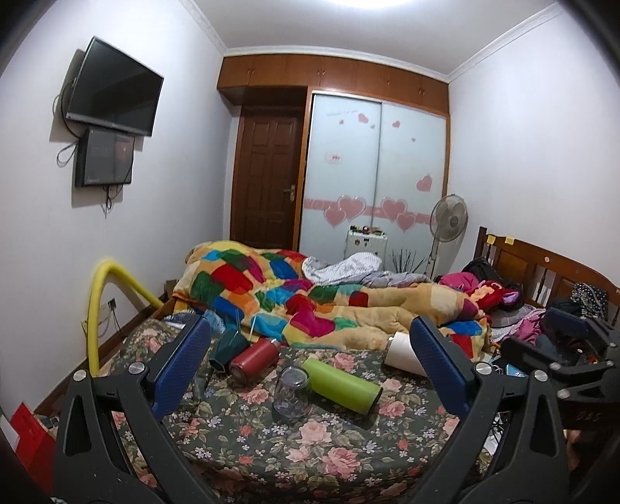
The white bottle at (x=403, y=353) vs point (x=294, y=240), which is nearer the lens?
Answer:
The white bottle at (x=403, y=353)
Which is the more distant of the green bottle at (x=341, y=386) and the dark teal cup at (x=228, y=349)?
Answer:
The dark teal cup
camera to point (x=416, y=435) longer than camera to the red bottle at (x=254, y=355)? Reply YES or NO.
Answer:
NO
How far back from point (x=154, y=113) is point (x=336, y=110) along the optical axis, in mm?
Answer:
996 mm
